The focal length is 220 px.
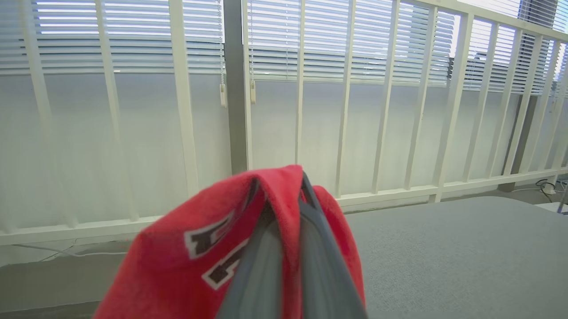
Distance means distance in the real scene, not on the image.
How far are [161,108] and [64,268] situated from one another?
66.5cm

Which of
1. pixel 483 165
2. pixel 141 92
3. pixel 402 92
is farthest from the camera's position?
pixel 483 165

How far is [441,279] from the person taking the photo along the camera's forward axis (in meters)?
0.33

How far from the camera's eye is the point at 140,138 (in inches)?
36.25

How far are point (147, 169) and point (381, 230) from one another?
38.17 inches

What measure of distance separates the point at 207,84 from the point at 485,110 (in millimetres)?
1491

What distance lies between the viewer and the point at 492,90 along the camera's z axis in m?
1.13

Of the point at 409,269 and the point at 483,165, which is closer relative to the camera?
the point at 409,269

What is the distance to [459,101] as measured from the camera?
1028 millimetres

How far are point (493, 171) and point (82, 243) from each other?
2.18m

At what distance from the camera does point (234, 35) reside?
2.619 feet

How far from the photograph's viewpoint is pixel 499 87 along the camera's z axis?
1.15m

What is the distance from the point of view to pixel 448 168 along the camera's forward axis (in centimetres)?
121.8

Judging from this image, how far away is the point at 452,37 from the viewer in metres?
1.01

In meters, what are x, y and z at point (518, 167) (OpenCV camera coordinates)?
(1.543, 0.061, 1.349)

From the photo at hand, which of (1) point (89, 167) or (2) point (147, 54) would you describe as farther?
(1) point (89, 167)

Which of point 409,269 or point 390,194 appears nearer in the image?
point 409,269

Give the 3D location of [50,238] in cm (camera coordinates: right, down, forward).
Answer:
(-93.9, 32.3, 82.3)

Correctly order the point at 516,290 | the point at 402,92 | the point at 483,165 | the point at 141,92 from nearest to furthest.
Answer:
the point at 516,290
the point at 141,92
the point at 402,92
the point at 483,165

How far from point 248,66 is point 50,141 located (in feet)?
2.19

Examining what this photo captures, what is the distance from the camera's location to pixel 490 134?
124.4cm

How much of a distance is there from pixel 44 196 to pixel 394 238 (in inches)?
50.71

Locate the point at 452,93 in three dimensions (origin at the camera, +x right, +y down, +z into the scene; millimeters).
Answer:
(820, -314, 1025)
